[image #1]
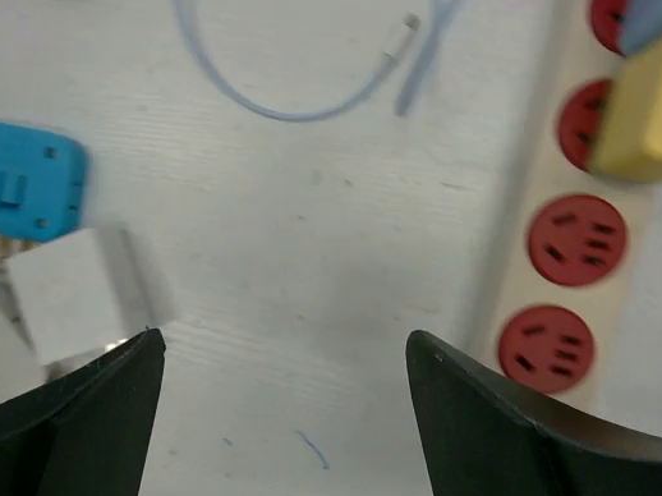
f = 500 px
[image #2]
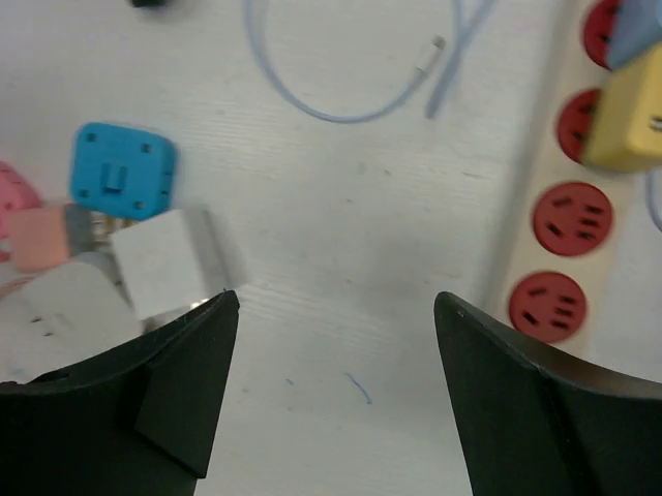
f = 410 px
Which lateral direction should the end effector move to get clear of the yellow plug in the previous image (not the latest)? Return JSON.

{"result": "left"}

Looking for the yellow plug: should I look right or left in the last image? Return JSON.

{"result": "right"}

